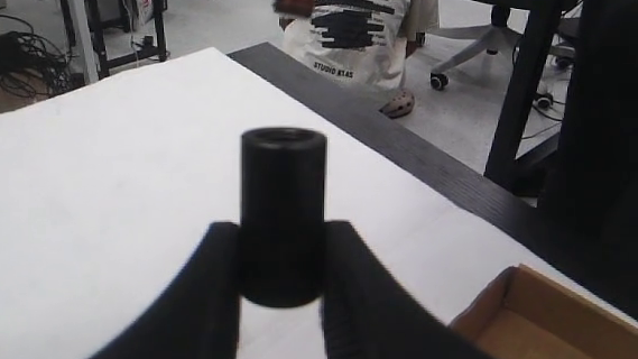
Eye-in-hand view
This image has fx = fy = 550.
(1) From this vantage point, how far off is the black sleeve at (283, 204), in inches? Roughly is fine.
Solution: About 4 inches.
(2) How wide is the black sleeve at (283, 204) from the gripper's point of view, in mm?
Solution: 17 millimetres
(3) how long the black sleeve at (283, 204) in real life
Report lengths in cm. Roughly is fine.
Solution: close to 4 centimetres
